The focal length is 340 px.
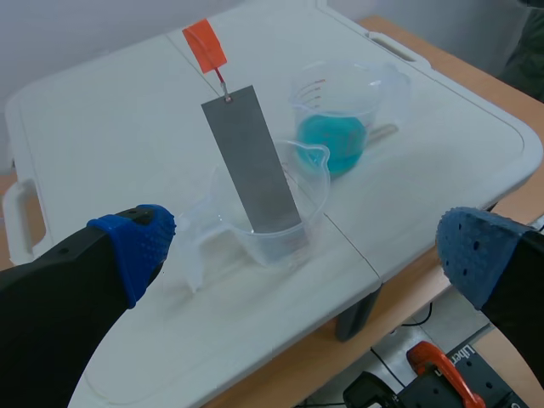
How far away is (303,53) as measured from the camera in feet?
1.72

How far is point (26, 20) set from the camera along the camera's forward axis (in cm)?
57.5

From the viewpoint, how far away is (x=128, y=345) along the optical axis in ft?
0.91

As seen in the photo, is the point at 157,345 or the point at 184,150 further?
the point at 184,150

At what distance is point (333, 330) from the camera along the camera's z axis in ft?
1.42

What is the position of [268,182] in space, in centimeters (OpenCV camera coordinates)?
(-0.6, -2.5, 29.1)

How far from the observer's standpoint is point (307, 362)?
41.7cm

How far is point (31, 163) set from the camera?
0.41m

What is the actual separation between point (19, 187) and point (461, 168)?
1.698ft

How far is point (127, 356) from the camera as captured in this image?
0.897 ft

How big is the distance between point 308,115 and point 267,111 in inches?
5.02

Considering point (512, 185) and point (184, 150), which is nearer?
point (512, 185)

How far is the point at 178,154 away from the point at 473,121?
0.37 meters

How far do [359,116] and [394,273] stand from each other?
0.15 m

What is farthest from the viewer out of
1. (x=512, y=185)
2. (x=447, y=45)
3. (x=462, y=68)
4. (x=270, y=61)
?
(x=447, y=45)

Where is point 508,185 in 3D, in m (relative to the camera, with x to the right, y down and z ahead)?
(0.249, -0.027, 0.352)

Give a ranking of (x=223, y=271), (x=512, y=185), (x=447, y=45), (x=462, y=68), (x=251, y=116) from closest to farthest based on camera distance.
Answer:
1. (x=251, y=116)
2. (x=223, y=271)
3. (x=512, y=185)
4. (x=462, y=68)
5. (x=447, y=45)

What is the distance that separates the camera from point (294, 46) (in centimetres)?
53.8

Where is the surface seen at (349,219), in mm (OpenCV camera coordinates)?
(76, 9, 340)

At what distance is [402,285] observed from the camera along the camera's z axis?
18.08 inches

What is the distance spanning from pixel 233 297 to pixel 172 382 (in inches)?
3.24

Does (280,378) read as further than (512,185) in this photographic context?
Yes

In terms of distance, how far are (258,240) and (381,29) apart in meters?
0.70
